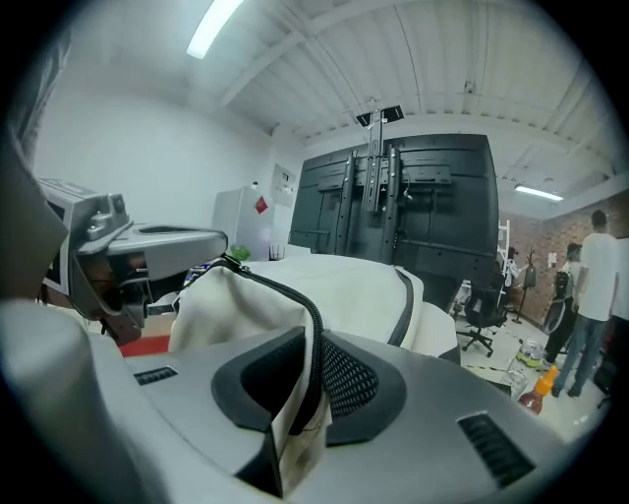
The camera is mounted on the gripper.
Depth to the zipper track at (x=286, y=291), please. Answer: 0.13 m.
Depth to the spot at (x=181, y=220), please. Answer: 1.43 m.
Depth to the spot at (x=350, y=179), please. Answer: 0.68 m.
Depth to the spot at (x=254, y=132), please. Answer: 1.92 m.
